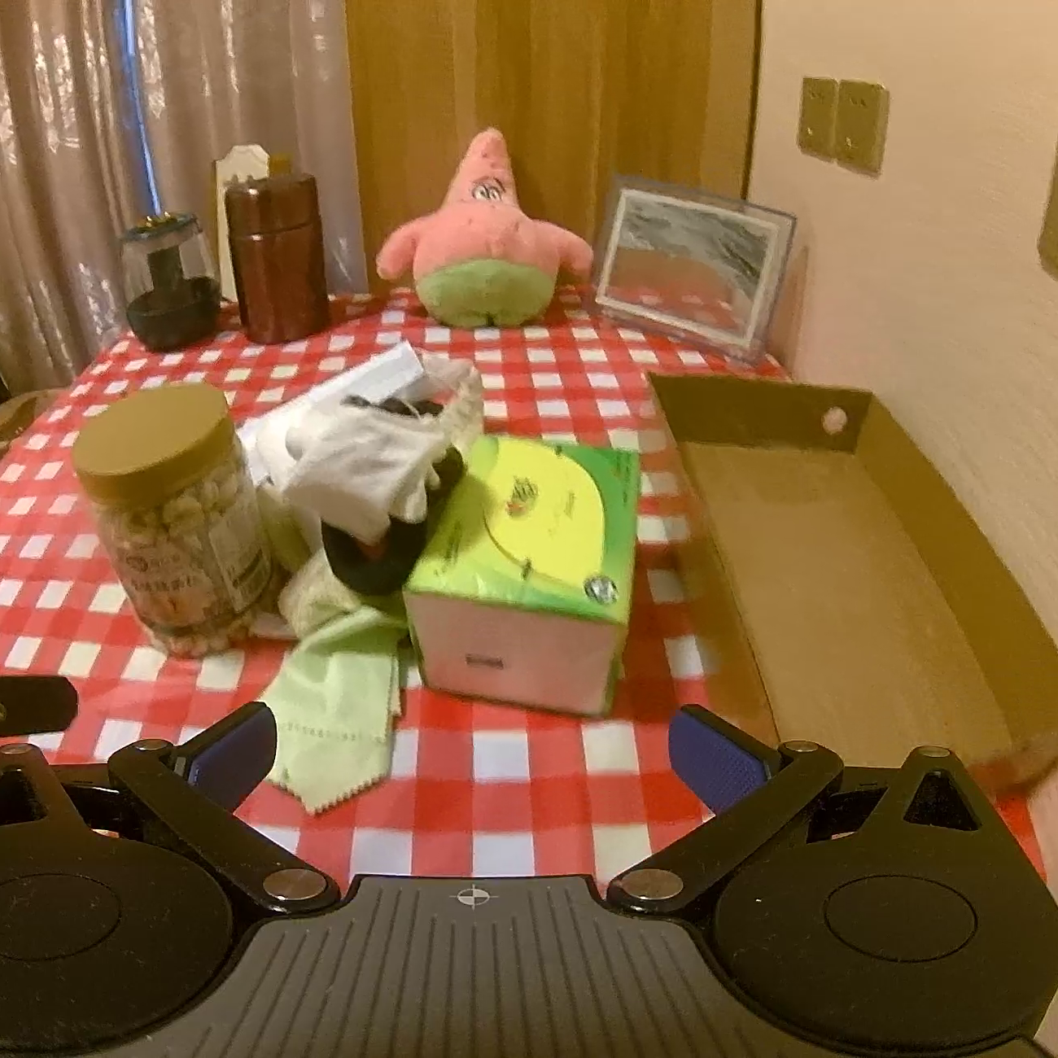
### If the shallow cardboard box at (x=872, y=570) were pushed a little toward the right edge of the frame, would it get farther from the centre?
yes

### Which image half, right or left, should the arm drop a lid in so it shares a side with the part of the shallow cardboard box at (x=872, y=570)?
right

